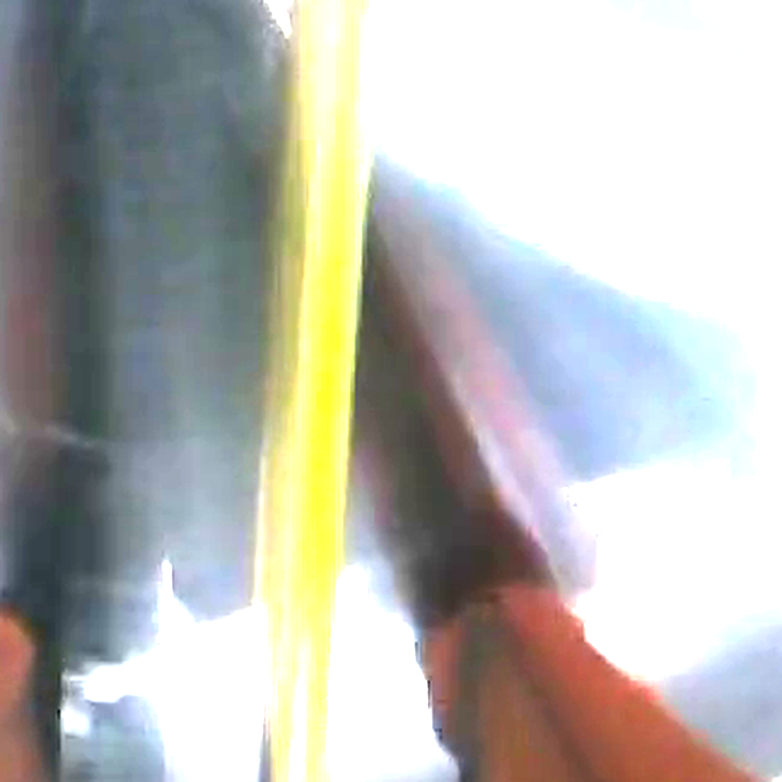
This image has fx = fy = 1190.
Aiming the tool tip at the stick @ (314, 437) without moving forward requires 0 inches to the right and 1 inch up.
